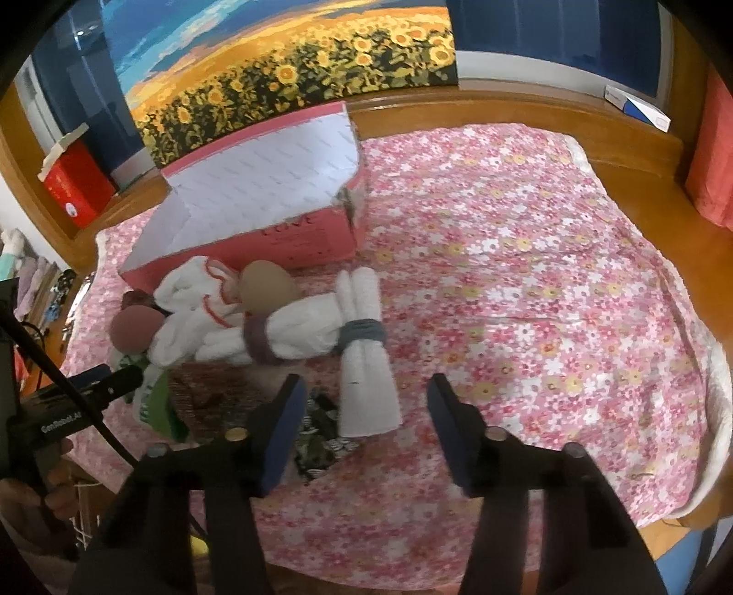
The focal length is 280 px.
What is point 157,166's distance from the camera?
0.341m

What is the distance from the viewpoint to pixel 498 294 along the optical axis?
0.171 metres

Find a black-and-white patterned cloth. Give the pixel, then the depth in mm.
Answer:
(320,435), 132 mm

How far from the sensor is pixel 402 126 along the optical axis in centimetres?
29.1

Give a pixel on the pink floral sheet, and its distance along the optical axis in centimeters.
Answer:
(527, 275), 18.0 centimeters

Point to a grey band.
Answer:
(363, 331)

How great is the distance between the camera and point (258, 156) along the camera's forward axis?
0.960 ft

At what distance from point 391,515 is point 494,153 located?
1.151 feet

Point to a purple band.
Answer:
(259,339)

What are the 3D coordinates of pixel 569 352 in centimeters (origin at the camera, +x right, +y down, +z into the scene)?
(12.5, 2.8, 14.0)

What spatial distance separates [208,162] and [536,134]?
41.5 cm

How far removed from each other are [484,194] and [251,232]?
0.697ft

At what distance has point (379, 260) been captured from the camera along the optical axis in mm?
230

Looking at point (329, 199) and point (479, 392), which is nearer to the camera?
point (479, 392)

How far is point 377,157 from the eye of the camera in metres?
0.305

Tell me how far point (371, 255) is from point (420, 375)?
0.113 meters

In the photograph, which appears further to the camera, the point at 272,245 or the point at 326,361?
the point at 272,245

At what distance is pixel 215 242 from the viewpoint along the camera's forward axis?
0.633ft

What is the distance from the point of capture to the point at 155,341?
0.169 m

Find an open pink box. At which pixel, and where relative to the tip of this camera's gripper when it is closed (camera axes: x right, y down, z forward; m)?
(311, 238), offset (-0.042, -0.086, 0.068)

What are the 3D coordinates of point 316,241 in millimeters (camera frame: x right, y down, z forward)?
(-37, -48, 200)

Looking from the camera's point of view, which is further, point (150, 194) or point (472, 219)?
point (150, 194)

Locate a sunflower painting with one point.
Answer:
(274, 68)
